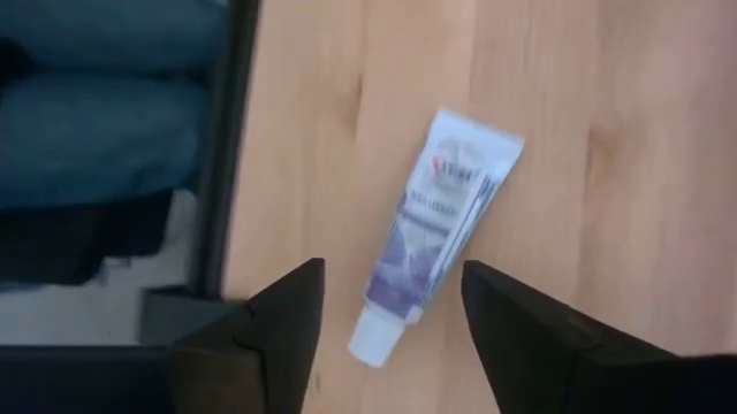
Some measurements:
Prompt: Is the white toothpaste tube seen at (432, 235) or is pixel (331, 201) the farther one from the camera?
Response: pixel (331, 201)

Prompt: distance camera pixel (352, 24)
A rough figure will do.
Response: about 17 centimetres

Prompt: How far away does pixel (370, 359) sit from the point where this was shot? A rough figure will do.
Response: about 14 centimetres

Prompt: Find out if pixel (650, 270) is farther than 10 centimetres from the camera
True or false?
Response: true

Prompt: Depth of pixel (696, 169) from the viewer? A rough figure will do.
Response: about 13 centimetres

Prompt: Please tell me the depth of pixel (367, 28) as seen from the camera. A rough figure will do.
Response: about 17 centimetres

